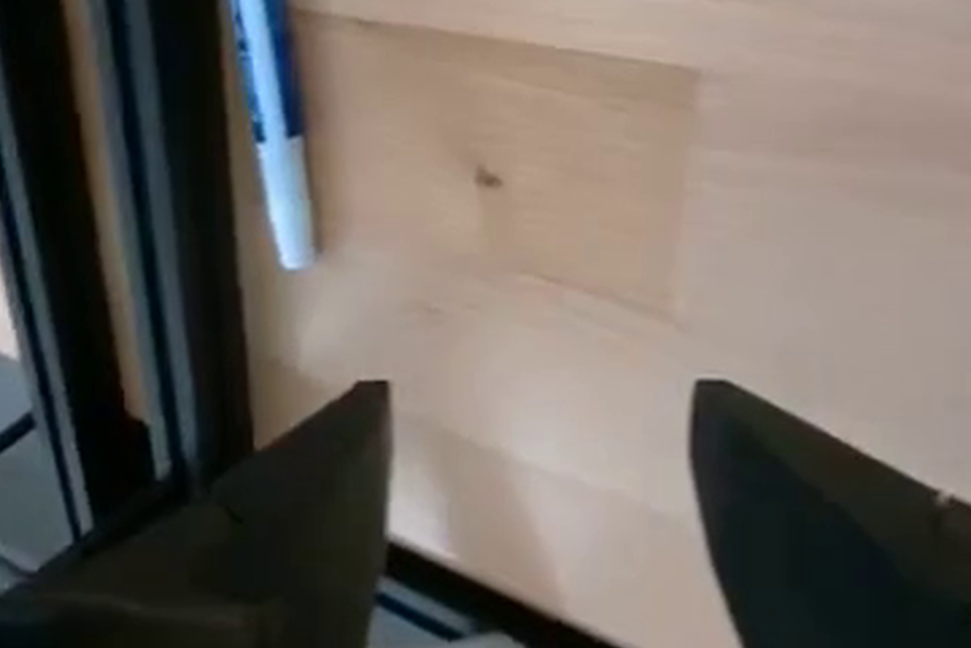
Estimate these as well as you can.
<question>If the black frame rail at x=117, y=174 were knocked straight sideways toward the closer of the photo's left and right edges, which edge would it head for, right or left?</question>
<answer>left</answer>
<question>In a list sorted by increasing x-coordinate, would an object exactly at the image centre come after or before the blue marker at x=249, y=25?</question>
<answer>after</answer>
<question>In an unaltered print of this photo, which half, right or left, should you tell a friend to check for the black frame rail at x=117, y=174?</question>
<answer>left</answer>
